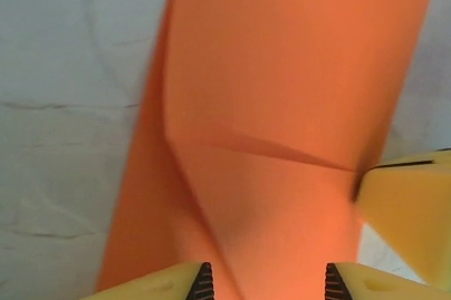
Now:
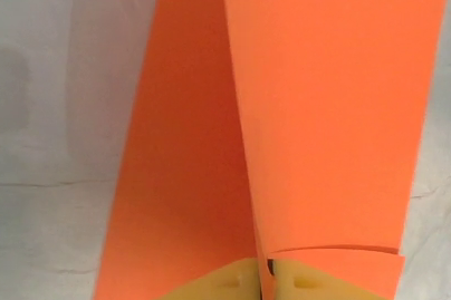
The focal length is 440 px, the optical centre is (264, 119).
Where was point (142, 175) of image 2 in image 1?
[163, 106]
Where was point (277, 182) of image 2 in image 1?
[306, 131]
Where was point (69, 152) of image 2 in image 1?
[69, 59]
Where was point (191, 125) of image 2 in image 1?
[230, 45]
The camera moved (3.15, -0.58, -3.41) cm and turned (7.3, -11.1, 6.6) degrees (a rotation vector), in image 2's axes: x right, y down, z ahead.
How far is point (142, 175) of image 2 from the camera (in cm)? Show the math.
In image 1: (163, 106)
Lens distortion: small
Corrected for the turn = (163, 106) rotated by (-7.3, 11.1, -6.6) degrees = (252, 169)
Disparity in x = 252 − 142 = 110 px
Pixels from centre = 252 − 264 = -12 px
Depth = (focal length × move right − pixels from centre × move ahead) / disparity = (440 × 3.15 − (-12) × (-3.41)) / 110 = (1386 − 40.92) / 110 = 1345.08 / 110 = 12.2 cm
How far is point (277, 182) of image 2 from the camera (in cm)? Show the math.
In image 1: (306, 131)
Lens distortion: small
Corrected for the turn = (306, 131) rotated by (-7.3, 11.1, -6.6) degrees = (400, 179)
Disparity in x = 400 − 277 = 123 px
Pixels from centre = 400 − 264 = 136 px
Depth = (focal length × move right − pixels from centre × move ahead) / disparity = (440 × 3.15 − 136 × (-3.41)) / 123 = (1386 − (-463.76)) / 123 = 1849.76 / 123 = 15.0 cm
